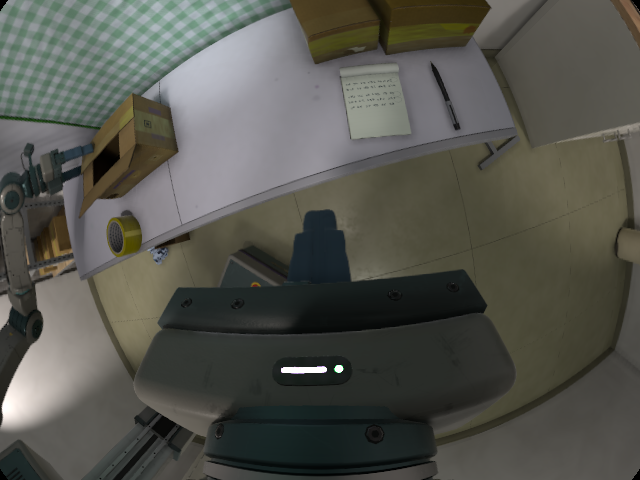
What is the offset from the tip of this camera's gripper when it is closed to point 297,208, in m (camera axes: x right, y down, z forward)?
(-0.110, -0.142, 0.985)

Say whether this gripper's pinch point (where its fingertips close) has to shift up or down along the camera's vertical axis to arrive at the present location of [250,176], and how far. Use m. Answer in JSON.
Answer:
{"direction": "up", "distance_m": 0.101}

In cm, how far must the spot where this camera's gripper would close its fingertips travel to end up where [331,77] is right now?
32.6

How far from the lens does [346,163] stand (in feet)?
1.207

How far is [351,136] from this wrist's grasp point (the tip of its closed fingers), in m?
0.247

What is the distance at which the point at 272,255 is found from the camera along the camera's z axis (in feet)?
3.973

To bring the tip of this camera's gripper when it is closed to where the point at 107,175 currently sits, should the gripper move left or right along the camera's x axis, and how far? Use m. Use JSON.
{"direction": "left", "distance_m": 0.414}

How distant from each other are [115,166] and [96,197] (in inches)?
2.85

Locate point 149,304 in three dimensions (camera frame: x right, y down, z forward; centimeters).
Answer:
(-132.2, 50.0, 146.2)

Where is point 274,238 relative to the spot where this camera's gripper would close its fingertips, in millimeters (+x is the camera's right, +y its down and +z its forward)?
(-232, 4, 1030)

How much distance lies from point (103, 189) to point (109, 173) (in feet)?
0.121

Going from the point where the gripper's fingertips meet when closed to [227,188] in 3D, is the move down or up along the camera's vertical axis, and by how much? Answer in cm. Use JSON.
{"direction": "up", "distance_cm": 8.3}

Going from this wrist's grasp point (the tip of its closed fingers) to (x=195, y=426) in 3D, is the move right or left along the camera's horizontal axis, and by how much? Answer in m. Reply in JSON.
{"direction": "left", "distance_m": 0.039}

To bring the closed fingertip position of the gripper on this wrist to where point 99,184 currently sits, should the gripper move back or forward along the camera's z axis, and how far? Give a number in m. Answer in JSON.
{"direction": "forward", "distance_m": 0.158}

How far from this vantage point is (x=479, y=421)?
1.184 metres

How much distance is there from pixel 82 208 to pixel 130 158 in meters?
0.227

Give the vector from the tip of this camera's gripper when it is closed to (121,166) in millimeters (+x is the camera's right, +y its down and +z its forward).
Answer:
(-344, -115, 132)

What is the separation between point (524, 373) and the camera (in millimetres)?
1068

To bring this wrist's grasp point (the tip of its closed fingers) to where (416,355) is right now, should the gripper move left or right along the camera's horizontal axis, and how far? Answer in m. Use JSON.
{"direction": "right", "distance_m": 0.023}

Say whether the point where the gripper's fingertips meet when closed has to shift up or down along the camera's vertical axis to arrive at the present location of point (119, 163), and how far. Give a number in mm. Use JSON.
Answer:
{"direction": "up", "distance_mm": 128}
